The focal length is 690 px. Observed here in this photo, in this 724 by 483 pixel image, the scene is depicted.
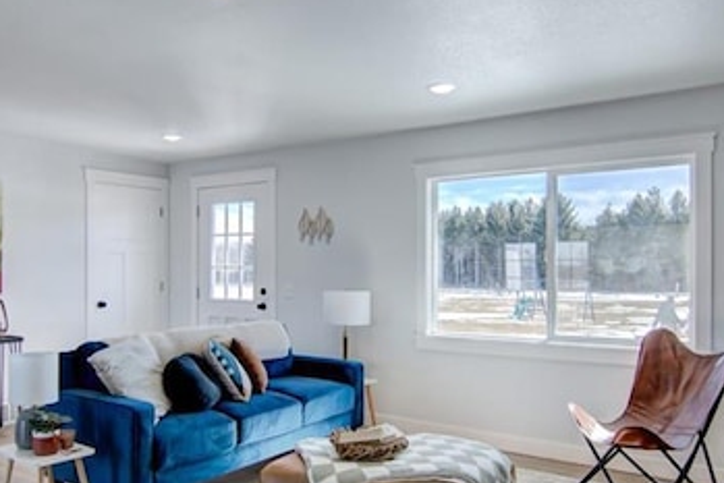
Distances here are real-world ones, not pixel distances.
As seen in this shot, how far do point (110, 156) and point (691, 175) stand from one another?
4797 mm

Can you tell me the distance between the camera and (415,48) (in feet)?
11.2

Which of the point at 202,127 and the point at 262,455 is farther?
the point at 202,127

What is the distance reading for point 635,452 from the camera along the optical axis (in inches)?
172

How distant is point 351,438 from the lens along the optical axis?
3096 millimetres

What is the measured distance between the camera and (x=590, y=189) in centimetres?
467

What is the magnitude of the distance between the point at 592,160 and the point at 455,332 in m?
1.55

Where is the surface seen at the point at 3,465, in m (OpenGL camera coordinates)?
(-2.34, -1.46, -4.28)

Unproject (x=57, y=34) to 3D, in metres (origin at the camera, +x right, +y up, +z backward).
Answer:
(-1.40, 0.95, -3.15)

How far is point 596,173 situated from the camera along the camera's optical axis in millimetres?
4660

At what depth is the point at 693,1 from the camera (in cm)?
290

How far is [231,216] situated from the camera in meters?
6.48

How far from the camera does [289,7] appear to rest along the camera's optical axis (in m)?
2.86

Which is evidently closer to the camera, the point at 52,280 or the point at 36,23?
the point at 36,23

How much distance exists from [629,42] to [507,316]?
7.02 ft

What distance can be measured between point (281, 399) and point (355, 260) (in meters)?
1.73

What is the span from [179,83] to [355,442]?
2.28 metres

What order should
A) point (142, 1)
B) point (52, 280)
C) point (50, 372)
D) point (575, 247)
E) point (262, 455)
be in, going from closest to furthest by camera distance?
point (142, 1) → point (50, 372) → point (262, 455) → point (575, 247) → point (52, 280)

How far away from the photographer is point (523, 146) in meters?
4.90

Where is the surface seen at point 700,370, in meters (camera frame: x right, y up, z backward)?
(1.88, -0.73, -3.90)

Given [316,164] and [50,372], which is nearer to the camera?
[50,372]

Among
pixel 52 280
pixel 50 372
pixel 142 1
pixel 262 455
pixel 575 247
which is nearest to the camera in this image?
pixel 142 1

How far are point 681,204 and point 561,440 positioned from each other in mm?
1702
